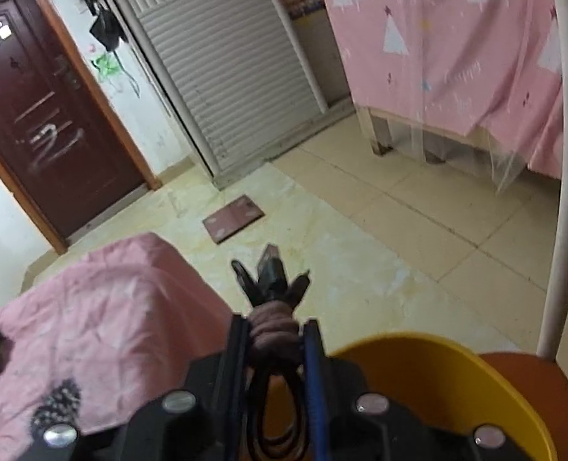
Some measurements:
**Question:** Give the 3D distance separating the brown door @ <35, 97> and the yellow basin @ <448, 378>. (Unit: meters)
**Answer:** 2.678 meters

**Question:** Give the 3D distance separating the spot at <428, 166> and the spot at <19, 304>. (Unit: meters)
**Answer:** 1.551 meters

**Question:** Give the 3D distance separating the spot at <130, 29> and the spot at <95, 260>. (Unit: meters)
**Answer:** 1.712 meters

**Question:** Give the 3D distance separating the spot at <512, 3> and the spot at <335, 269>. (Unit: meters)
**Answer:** 1.023 meters

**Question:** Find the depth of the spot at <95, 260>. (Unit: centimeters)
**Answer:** 29.7 centimeters

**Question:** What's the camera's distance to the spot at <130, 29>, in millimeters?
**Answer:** 1567 millimeters

